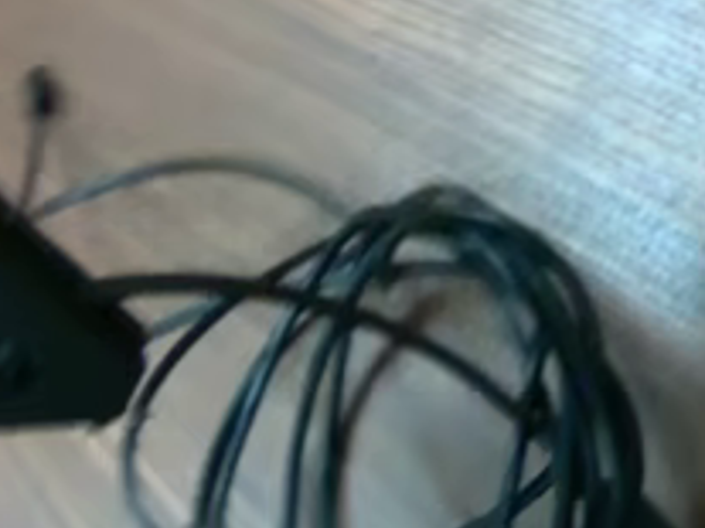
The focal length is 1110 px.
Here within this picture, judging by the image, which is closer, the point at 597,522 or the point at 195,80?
the point at 597,522

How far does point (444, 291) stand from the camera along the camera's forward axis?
27.8cm

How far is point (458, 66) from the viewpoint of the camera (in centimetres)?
29.4

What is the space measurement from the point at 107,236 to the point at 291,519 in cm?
12.8

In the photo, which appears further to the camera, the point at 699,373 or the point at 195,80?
the point at 195,80

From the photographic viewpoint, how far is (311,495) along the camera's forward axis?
0.291 metres

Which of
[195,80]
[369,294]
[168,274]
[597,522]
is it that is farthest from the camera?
[195,80]

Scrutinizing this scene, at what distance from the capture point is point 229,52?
0.359 meters

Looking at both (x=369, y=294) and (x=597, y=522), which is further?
(x=369, y=294)

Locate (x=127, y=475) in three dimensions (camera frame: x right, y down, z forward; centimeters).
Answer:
(-6.4, 6.3, 34.1)

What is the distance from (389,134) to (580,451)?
0.117 metres

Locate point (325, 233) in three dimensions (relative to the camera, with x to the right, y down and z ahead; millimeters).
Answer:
(-6, -8, 312)

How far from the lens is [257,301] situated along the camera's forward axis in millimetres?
321

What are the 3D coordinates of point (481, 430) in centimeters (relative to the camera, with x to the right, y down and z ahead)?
(3.1, 4.0, 26.0)

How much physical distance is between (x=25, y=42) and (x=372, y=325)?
0.214 m

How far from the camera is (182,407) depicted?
0.333m

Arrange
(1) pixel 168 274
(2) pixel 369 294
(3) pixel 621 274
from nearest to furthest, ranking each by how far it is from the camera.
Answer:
(3) pixel 621 274, (2) pixel 369 294, (1) pixel 168 274

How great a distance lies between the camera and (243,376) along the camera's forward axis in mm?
318

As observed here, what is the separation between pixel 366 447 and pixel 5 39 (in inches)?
9.72

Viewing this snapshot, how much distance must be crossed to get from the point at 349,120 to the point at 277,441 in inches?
3.55

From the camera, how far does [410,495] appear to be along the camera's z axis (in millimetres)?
269

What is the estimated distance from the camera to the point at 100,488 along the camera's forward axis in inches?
13.71
